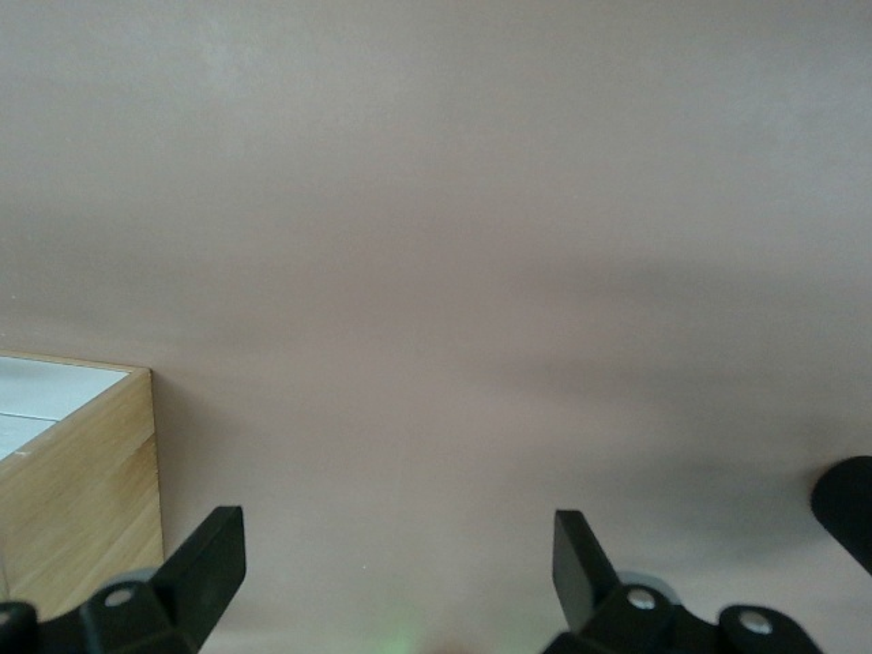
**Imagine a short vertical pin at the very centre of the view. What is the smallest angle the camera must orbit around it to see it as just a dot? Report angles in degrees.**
Around 19 deg.

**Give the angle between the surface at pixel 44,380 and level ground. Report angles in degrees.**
Around 90 deg.

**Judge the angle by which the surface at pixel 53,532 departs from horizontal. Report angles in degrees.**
Around 90 deg.

